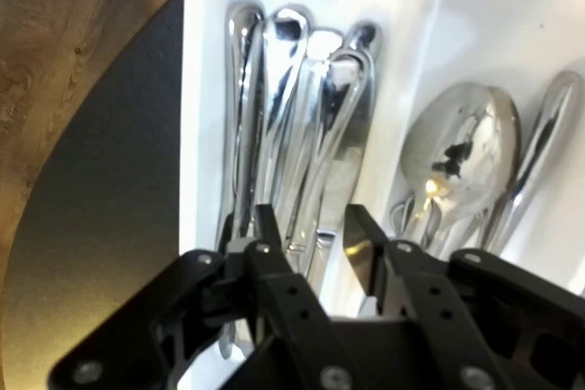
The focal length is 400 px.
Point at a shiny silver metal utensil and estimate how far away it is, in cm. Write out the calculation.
Position in the image: (458, 160)
Endpoints: (412, 125), (494, 202)
Size in pixels = sqrt((494 - 412)^2 + (202 - 125)^2) = 112 px
Real size: about 5.9 cm
Depth = focal length * real size / size in pixels = 400 * 5.9 / 112 = 21.1 cm
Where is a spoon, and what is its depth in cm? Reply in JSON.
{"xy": [249, 18], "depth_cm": 19.5}
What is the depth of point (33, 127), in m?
1.175
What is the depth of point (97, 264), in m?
0.301
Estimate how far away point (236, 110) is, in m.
0.208
